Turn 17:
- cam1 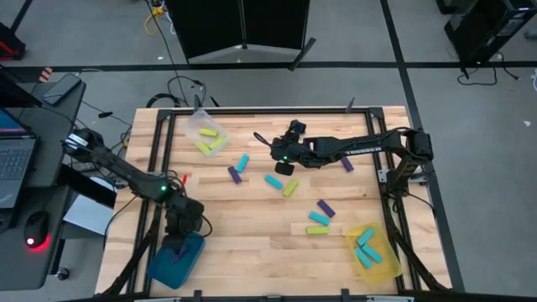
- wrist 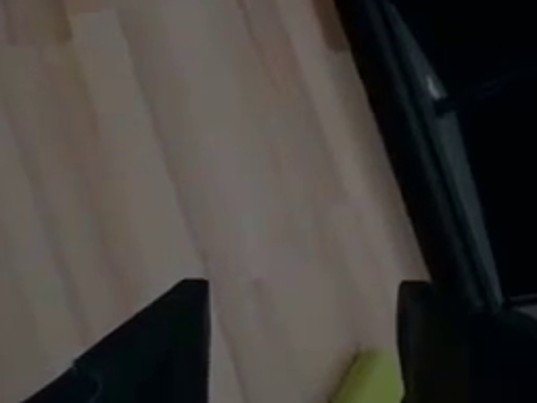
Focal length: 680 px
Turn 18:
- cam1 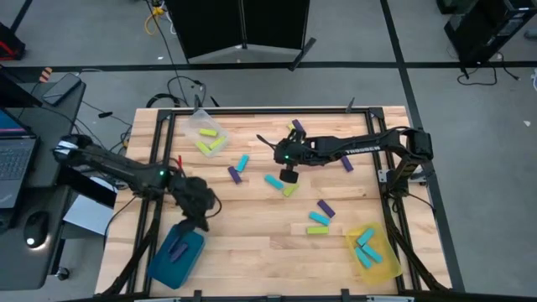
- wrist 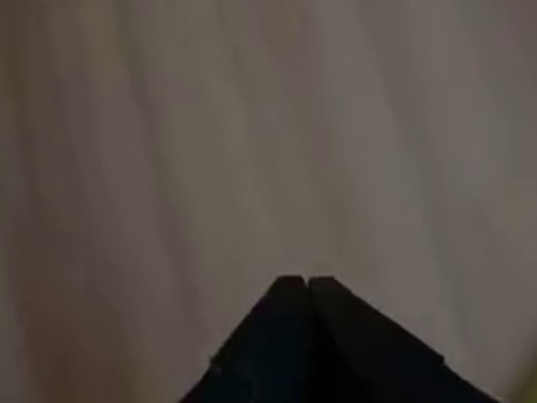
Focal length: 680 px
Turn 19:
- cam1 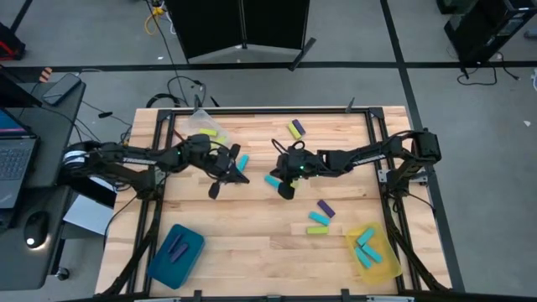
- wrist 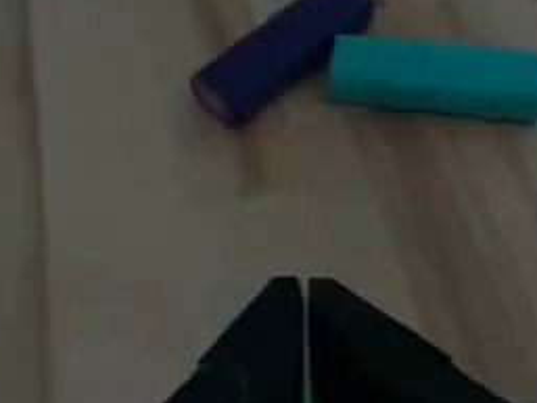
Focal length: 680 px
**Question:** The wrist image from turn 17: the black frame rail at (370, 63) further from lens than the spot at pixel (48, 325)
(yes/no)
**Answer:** yes

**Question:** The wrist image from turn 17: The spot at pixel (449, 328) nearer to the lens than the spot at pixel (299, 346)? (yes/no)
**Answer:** yes

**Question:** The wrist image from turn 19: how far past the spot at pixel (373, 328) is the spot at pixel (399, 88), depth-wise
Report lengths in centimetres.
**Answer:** 15.7

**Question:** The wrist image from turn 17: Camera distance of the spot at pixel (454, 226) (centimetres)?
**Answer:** 34.4

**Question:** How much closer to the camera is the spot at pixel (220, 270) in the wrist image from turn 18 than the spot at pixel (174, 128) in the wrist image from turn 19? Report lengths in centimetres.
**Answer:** 4.0

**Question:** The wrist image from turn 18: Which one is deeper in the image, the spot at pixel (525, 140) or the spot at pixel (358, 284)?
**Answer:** spot at pixel (525, 140)

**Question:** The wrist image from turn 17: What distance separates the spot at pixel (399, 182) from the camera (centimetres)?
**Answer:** 35.3

